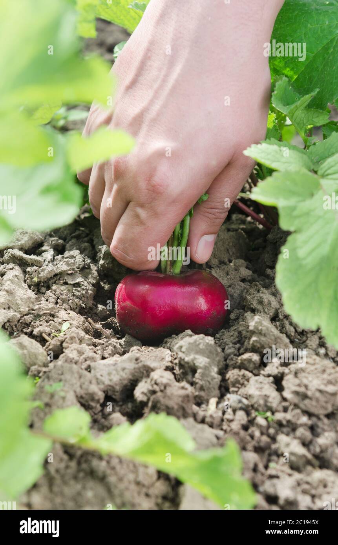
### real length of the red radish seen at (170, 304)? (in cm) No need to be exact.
5 cm

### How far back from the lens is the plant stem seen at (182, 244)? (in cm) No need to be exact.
35 cm

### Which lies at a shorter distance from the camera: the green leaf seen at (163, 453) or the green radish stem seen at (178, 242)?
the green leaf

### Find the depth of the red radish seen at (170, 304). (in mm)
345 mm

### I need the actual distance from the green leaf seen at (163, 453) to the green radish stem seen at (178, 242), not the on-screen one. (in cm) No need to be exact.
15 cm

